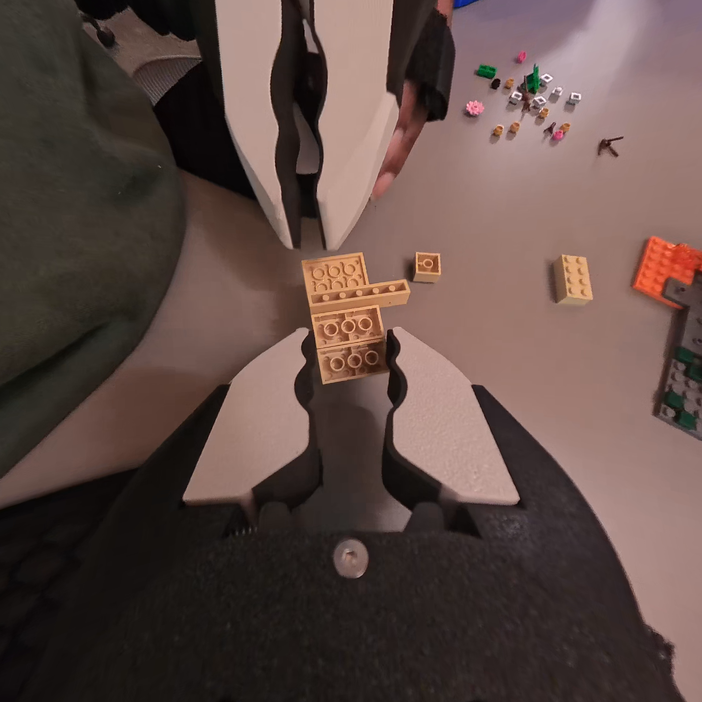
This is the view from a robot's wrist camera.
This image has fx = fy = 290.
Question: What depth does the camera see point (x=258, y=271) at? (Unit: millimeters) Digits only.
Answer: 199

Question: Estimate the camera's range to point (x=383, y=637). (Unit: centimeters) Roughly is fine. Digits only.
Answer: 4

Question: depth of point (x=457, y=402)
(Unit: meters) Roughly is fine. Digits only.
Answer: 0.09

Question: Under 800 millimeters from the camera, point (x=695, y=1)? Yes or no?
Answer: yes

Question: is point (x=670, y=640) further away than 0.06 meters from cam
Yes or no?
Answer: yes

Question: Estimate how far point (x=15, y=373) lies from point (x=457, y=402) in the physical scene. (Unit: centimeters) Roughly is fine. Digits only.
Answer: 18

